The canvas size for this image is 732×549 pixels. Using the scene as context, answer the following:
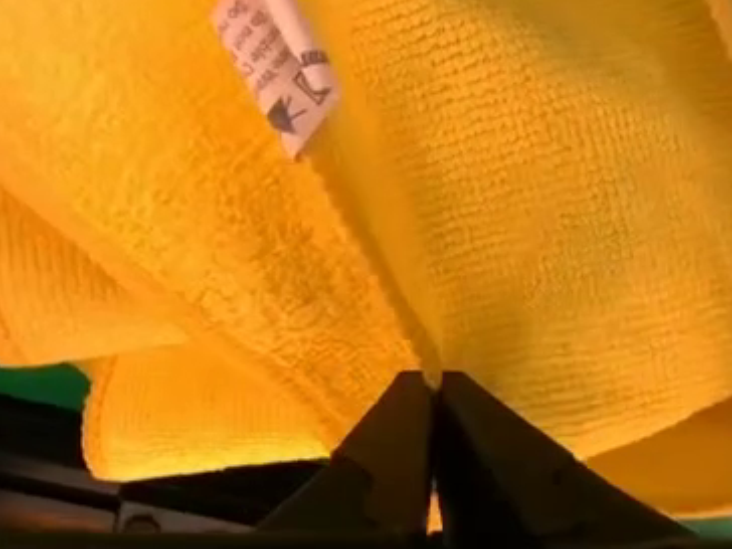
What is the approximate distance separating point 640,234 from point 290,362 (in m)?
0.06

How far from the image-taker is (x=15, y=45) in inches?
4.05

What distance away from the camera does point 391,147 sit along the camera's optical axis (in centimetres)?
10.6

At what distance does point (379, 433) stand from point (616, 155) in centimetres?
6.1

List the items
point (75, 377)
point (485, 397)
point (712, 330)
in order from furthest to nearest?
1. point (75, 377)
2. point (712, 330)
3. point (485, 397)

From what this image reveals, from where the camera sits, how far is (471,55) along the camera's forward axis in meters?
0.10

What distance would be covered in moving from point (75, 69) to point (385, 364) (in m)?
0.07

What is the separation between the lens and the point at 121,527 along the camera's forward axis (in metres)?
0.17

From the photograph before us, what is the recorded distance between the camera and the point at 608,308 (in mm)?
111

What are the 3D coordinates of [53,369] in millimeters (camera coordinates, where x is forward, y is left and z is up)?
(163, 80, -24)

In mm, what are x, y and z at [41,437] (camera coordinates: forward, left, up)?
(163, 84, -42)

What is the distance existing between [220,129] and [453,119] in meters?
0.04

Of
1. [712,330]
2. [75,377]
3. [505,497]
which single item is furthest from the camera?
[75,377]

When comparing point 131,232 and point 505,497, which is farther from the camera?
point 131,232

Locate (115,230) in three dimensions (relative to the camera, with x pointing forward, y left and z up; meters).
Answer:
(0.108, 0.042, 0.007)

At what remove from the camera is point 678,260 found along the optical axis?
0.11 metres

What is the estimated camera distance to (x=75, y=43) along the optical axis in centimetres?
10.4

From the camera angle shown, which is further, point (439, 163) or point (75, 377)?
point (75, 377)

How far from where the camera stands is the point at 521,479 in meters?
0.07

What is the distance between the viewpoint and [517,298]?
110 millimetres

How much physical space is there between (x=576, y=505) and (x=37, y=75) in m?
0.10

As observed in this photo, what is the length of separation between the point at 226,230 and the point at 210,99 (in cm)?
2.2

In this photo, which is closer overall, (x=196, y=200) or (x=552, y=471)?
(x=552, y=471)
